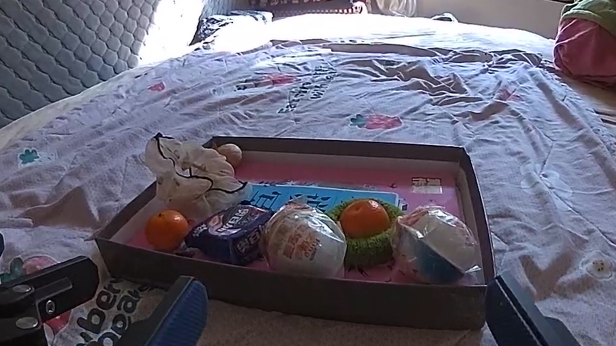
Prompt: With the matching snack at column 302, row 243 as the fixed target, is the shallow dark-rimmed box at column 340, row 299 moved down or up in the image? Answer in JSON.
Response: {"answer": "up"}

Prompt: Is the matching snack too wide to fit between gripper fingers opened all the way to 3 centimeters? Answer in JSON.
Response: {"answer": true}

